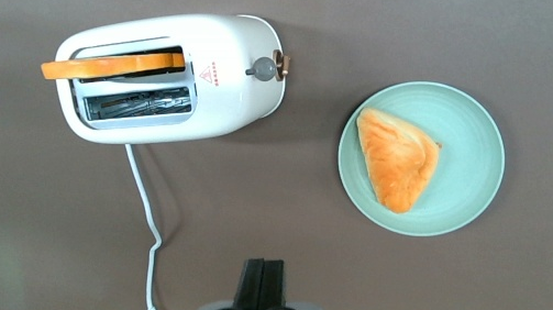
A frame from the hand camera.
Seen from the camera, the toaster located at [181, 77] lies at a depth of 17.0 inches.
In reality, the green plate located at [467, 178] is 7.9 inches wide.
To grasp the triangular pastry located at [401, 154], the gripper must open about 3.7 inches.
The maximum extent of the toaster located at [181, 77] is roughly 10.4 inches.
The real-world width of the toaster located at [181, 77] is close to 5.0 inches.
